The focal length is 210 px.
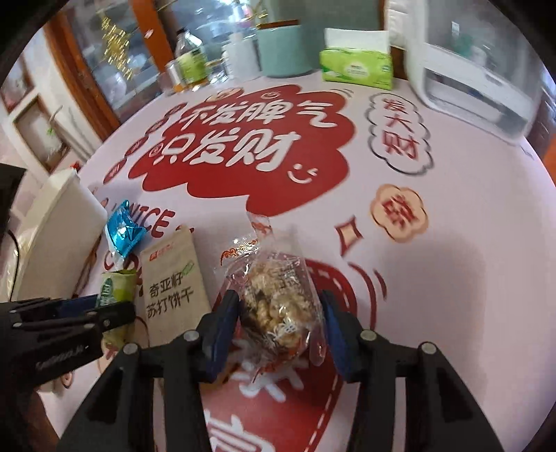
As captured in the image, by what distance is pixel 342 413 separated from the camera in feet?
0.291

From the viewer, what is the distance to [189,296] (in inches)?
5.06

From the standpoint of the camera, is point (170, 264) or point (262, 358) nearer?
point (262, 358)

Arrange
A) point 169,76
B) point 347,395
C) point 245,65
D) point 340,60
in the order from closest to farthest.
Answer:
point 347,395
point 340,60
point 245,65
point 169,76

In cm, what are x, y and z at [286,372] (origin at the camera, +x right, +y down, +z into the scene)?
(0.5, 7.9, 10.9)

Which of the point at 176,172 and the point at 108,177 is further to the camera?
the point at 108,177

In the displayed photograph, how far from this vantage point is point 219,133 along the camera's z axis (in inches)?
10.16

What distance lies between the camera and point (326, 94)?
276mm

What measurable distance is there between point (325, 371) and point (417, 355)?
0.194ft

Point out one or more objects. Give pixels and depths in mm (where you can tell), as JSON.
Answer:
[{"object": "pale blue tub", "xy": [283, 50]}, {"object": "green tissue box", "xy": [356, 66], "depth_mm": 258}, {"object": "white machine", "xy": [476, 77]}]

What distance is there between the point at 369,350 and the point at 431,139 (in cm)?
25.6

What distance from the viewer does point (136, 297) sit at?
15.1 centimetres

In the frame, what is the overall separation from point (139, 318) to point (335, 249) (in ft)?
0.544

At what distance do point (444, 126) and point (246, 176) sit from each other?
0.290 m

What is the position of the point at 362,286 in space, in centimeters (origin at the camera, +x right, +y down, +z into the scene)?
(5.4, 3.0, 12.8)

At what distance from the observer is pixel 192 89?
0.443m

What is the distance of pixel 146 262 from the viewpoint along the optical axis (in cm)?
15.2

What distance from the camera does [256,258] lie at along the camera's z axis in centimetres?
12.8
